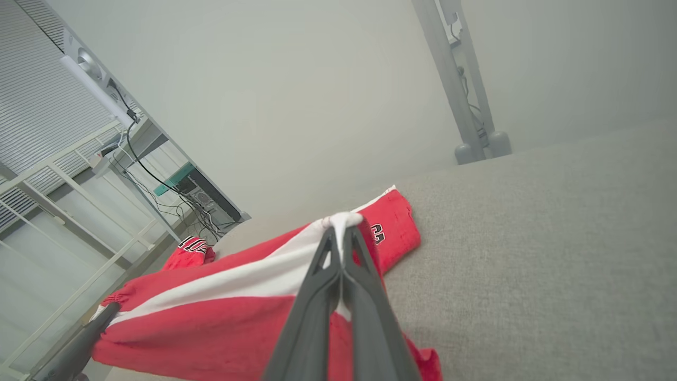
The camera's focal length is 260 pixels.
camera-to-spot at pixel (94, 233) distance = 1.846 metres
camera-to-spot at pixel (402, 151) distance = 0.702 metres
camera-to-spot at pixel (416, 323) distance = 0.211 metres
